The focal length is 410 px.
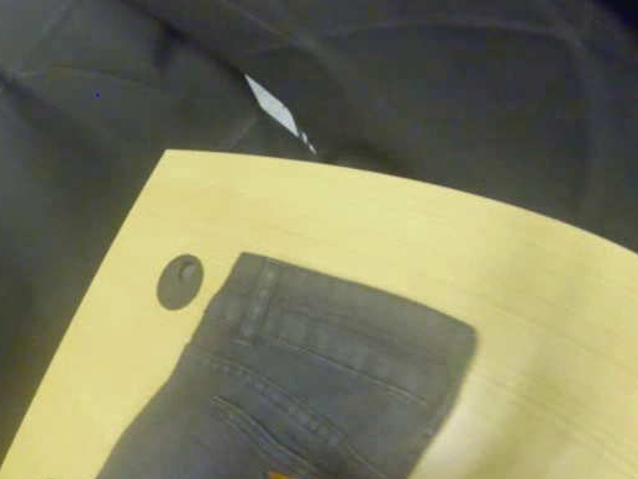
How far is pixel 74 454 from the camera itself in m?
0.252

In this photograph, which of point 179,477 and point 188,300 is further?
point 188,300

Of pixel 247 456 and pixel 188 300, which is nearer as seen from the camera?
pixel 247 456

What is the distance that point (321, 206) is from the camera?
28.8cm

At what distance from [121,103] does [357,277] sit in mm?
518

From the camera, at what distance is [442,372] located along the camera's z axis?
194 millimetres

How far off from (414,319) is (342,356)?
4.7cm

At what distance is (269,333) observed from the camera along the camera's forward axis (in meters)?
0.244

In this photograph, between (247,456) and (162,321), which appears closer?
(247,456)

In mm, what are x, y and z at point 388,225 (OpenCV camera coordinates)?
(46, -12, 259)

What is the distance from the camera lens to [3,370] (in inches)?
15.86

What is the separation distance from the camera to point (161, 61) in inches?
22.66

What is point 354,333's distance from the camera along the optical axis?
0.224m

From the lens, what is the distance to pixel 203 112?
2.146ft

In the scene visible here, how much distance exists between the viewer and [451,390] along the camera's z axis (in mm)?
186

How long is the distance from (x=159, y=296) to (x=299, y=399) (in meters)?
0.168

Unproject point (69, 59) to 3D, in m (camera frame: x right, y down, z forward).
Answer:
(-0.327, -0.336, 0.467)

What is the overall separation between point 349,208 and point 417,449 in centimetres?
17.6

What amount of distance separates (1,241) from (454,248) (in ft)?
1.735

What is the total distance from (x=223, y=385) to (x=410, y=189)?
0.632 feet

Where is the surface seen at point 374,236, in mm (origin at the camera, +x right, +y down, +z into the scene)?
(36, -3, 258)
